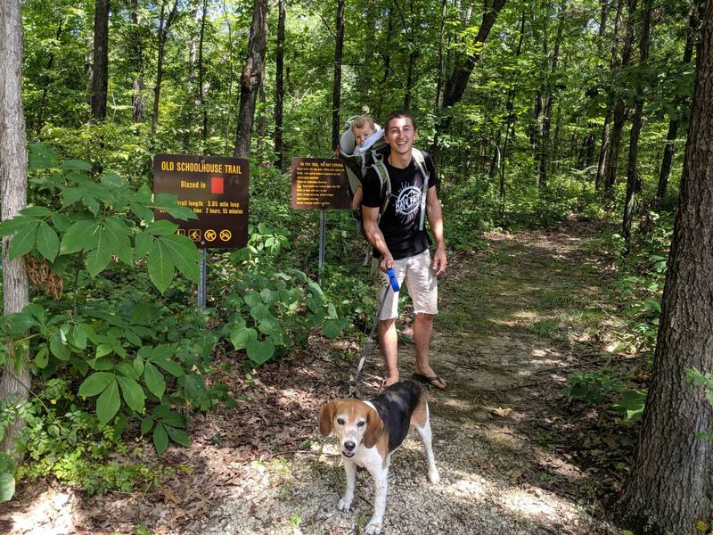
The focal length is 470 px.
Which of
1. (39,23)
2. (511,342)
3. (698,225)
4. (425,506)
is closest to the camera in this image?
(698,225)

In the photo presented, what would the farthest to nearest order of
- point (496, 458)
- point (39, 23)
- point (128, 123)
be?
1. point (39, 23)
2. point (128, 123)
3. point (496, 458)

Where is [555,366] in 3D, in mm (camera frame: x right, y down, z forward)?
(2130, 1053, 4996)

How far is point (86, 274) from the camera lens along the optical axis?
4.78 meters

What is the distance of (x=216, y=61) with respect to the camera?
20.0 metres

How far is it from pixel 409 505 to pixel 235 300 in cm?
216

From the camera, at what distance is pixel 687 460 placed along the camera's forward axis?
247 cm

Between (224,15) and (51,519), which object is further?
(224,15)

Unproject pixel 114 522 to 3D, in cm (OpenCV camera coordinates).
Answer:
(-136, 143, 263)

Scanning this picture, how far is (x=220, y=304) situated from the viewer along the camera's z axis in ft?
14.8

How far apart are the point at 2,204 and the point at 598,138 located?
29387 mm

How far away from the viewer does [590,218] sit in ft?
51.4

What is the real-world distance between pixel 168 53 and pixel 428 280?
1777 centimetres

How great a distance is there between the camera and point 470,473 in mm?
3191

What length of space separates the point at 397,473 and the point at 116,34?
1547 cm

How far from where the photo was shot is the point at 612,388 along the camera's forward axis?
3.58m

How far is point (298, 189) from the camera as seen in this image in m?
6.40

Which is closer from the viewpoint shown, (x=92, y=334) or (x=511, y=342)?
(x=92, y=334)

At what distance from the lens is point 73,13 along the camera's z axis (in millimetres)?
14391

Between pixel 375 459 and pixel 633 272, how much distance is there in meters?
7.51

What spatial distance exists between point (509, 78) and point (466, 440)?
1191 centimetres

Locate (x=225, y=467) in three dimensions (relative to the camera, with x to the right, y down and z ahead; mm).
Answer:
(-883, 1344, 3139)
